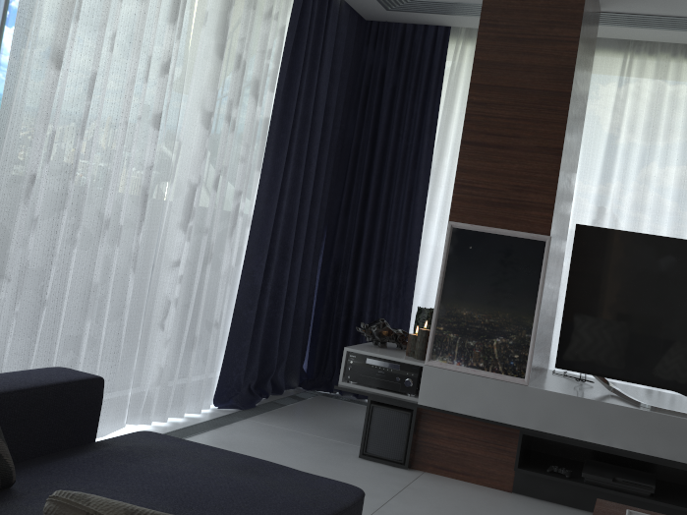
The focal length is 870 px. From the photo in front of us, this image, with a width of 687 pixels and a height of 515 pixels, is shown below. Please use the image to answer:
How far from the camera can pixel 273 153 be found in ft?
16.4

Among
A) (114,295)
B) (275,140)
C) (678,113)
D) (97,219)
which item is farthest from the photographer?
(678,113)

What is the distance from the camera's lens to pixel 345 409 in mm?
5452

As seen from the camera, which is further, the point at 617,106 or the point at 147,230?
the point at 617,106

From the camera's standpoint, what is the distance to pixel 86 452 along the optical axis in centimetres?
258

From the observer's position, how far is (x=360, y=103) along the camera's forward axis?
588 centimetres

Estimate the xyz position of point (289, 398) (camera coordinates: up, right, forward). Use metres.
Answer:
(-0.87, -0.34, 5.51)

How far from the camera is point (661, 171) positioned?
531 cm

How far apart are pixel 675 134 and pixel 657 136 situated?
0.12m

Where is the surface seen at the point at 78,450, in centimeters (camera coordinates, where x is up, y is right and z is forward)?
(-56, -78, 263)

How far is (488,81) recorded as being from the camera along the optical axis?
419cm

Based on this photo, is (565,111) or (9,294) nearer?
(9,294)

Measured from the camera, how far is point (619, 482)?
3.91 meters

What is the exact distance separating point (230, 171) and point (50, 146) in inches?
57.7

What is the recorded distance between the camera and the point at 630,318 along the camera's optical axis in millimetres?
4077

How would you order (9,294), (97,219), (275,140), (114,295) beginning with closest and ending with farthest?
(9,294)
(97,219)
(114,295)
(275,140)

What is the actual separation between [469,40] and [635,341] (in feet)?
8.51

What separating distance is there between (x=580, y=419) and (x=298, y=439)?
4.64 feet

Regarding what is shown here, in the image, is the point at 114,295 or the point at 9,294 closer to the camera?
the point at 9,294

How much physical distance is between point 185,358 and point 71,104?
1610 mm

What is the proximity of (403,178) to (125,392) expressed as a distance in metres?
2.54

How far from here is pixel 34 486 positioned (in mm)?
2190

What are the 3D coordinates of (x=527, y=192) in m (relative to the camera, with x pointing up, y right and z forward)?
(0.31, 0.88, 4.11)
